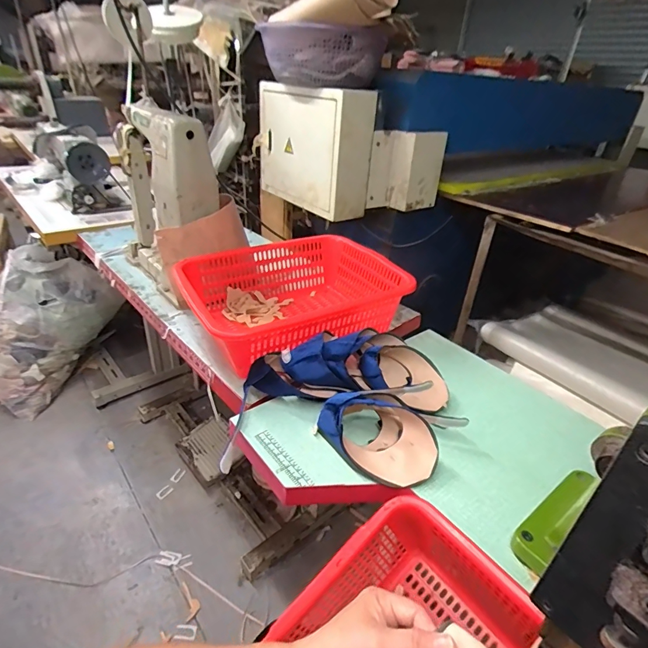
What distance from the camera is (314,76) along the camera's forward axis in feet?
3.87

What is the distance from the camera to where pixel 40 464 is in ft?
4.58

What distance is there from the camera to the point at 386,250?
60.40 inches

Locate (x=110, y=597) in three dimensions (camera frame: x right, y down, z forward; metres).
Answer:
(-0.567, 0.726, 1.075)

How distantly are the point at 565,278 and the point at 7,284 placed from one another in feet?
7.60

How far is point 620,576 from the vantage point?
0.612ft

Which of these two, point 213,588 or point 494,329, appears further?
point 494,329

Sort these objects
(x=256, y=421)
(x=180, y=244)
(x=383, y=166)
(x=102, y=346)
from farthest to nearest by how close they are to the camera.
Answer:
(x=102, y=346), (x=383, y=166), (x=180, y=244), (x=256, y=421)

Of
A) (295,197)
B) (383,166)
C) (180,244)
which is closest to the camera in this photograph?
(180,244)

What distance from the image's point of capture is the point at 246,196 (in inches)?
99.41

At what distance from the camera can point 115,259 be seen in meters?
1.13

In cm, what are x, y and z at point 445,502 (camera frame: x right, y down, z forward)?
(16.2, 23.9, 54.0)

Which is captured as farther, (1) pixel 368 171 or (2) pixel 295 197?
(2) pixel 295 197

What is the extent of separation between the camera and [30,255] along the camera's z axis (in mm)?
1455

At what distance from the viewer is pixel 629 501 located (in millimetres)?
180

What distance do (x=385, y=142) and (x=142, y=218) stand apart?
76.6cm

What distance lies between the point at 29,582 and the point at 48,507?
0.21 meters

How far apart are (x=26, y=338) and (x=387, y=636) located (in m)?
1.70

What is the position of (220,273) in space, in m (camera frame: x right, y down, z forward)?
(-0.228, -0.112, 0.896)

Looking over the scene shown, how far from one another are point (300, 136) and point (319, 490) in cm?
113.9

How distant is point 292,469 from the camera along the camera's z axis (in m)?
0.57

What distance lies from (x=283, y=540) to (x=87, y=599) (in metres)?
0.53

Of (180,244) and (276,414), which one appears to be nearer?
(276,414)
